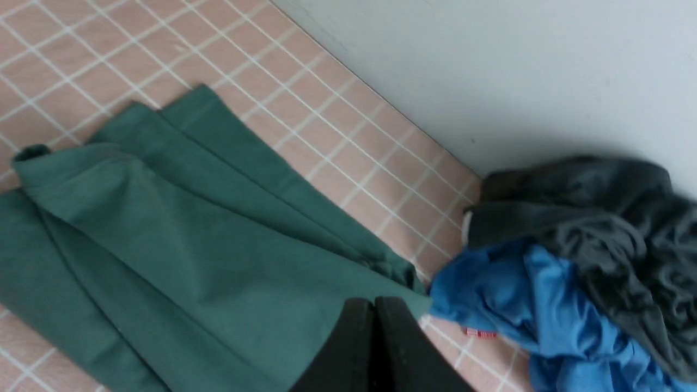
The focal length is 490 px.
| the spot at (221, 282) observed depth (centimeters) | 39.3 |
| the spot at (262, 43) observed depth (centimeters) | 56.9 |
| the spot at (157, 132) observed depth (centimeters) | 48.2 |
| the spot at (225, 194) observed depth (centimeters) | 47.3 |
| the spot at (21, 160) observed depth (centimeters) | 39.2 |
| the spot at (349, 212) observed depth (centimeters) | 50.6 |
